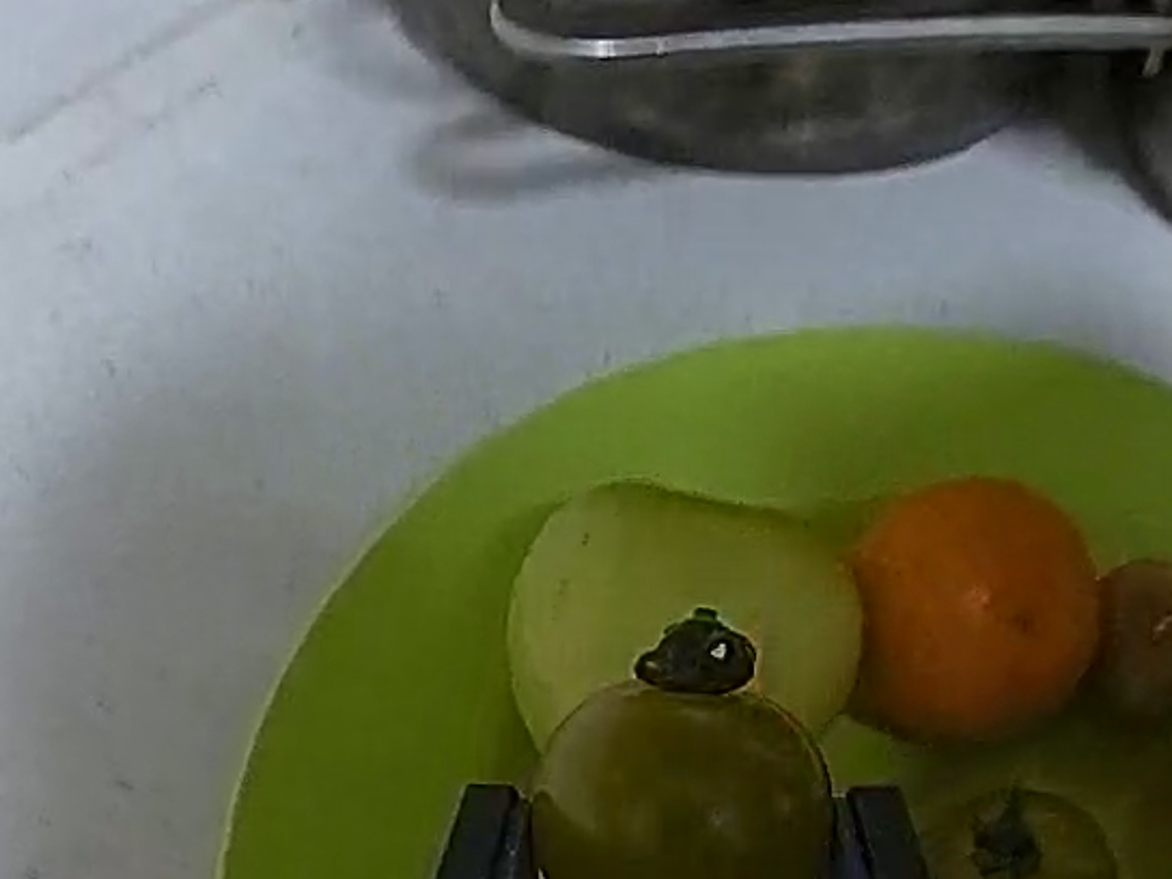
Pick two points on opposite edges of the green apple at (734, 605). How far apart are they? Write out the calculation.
Physical size ~ 4.8 cm
Opposite edges: (507, 618), (857, 599)
Size in the image = sqrt((857 - 507)**2 + (618 - 599)**2) = 351 px
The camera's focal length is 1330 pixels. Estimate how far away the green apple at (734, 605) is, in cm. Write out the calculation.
Distance = focal length * physical size / size in the image = 1330 * 4.8 / 351 = 18.2 cm
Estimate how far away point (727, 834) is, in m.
0.111
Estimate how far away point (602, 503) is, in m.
0.181
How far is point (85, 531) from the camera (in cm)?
23.1
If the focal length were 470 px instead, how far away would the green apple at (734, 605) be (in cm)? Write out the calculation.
Distance = focal length * physical size / size in the image = 470 * 4.8 / 351 = 6.4 cm
